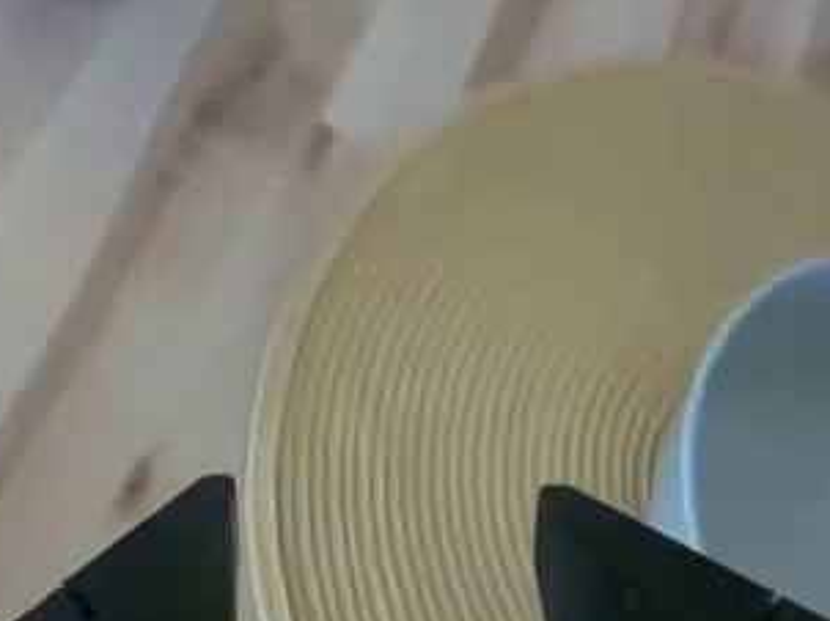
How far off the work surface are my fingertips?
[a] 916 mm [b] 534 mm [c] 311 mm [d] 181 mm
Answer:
[d] 181 mm
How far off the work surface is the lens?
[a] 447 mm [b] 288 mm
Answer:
[b] 288 mm
